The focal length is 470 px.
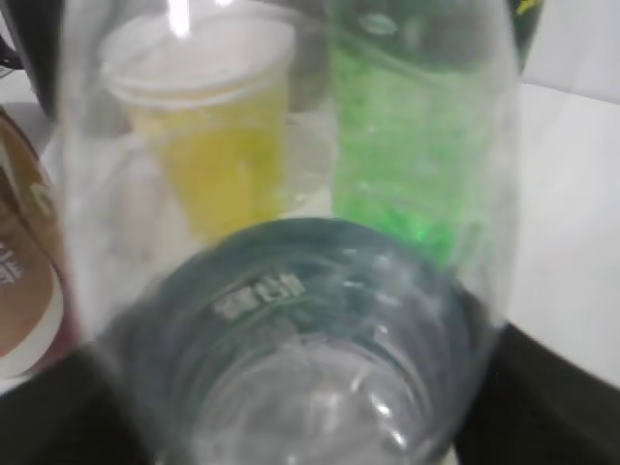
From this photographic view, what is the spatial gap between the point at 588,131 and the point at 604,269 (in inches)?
3.84

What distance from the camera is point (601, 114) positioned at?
0.259m

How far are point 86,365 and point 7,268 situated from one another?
0.243 feet

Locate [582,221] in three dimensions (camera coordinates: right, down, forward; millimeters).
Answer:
(115, 3, 203)

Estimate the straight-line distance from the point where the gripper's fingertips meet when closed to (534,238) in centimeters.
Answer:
12.1

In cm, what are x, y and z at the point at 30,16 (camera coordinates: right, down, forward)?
(-13.2, -9.3, 22.5)

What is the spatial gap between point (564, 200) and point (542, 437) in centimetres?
17.2

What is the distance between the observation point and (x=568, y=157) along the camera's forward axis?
0.235 metres

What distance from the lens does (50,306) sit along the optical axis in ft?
0.499

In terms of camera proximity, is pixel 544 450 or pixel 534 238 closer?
pixel 544 450

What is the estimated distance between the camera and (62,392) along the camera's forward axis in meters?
0.072

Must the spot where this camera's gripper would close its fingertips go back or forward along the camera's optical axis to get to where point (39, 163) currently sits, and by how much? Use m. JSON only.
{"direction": "forward", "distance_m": 0.028}

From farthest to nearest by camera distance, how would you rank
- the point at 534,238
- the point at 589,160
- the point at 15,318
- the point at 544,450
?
1. the point at 589,160
2. the point at 534,238
3. the point at 15,318
4. the point at 544,450

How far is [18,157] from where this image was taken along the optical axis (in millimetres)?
138

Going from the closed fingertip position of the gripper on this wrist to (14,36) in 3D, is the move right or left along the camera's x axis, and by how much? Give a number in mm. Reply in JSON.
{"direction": "left", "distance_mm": 144}

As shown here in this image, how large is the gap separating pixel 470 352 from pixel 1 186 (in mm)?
125

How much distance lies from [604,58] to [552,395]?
0.844ft

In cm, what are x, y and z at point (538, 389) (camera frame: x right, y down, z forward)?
(3.4, 2.6, 7.2)

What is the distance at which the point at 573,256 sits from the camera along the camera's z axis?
19.0cm

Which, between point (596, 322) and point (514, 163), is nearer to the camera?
point (596, 322)

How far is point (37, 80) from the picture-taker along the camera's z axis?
0.249 metres

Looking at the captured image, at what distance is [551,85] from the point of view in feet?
0.946

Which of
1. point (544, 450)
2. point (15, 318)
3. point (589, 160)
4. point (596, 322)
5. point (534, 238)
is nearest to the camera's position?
point (544, 450)

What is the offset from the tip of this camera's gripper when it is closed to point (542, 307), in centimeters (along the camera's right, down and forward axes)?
(8.4, 0.8, 5.2)

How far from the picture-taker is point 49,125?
272 mm

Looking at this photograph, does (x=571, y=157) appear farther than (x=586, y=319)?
Yes

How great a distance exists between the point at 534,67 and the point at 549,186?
10.5 cm
